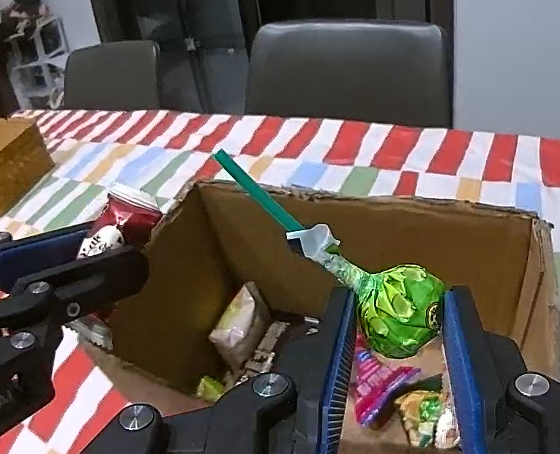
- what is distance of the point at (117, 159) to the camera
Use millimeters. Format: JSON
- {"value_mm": 702}
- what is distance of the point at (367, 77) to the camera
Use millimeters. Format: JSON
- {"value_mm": 700}
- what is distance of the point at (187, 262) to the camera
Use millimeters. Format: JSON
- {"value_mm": 313}
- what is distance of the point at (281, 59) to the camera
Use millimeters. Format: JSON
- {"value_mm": 765}
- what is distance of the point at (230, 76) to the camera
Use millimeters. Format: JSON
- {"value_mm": 1809}
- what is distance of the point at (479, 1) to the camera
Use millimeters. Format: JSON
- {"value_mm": 1057}
